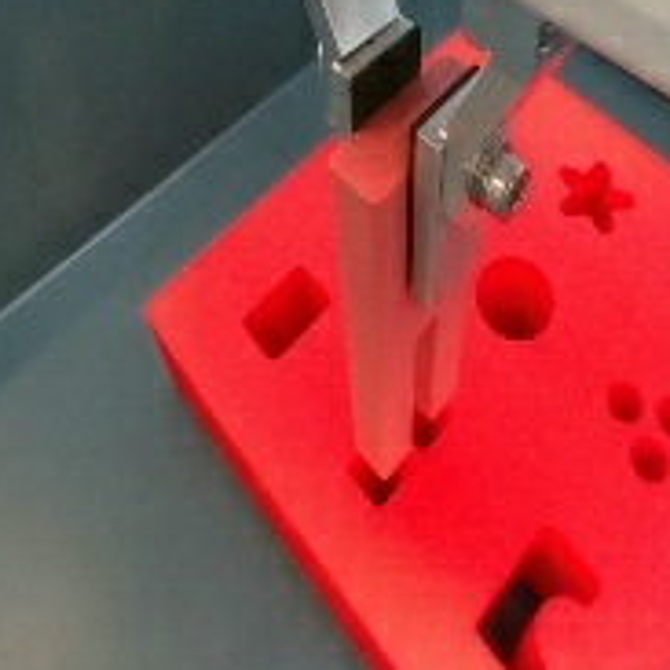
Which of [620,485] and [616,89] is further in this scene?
[616,89]

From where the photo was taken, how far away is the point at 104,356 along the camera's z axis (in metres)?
0.312

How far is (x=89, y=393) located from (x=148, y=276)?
6.1 centimetres

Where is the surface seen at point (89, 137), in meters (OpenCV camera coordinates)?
(-0.136, -0.083, 0.331)

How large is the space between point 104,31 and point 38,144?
5.7 centimetres

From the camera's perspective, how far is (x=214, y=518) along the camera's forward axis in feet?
0.880

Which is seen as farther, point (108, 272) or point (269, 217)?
point (108, 272)

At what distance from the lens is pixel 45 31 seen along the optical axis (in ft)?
0.983

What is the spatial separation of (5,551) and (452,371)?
0.214m

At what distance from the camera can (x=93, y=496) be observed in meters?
0.277

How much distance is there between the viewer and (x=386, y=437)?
17.7 cm

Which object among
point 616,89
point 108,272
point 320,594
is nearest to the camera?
point 320,594

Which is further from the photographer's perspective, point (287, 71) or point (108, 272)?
point (287, 71)

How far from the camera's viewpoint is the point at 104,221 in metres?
0.352

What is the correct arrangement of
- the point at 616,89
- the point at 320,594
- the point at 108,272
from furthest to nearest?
the point at 616,89
the point at 108,272
the point at 320,594

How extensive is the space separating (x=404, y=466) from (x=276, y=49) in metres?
0.255

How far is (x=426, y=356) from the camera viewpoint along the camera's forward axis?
0.178m

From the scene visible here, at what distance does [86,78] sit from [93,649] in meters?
0.219

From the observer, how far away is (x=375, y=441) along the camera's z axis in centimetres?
17.9

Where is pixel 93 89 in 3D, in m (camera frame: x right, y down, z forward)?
(-0.131, -0.100, 0.323)

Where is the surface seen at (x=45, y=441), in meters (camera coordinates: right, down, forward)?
(-0.143, 0.040, 0.292)

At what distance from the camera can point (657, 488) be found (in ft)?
0.675

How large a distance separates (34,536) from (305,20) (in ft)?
0.944
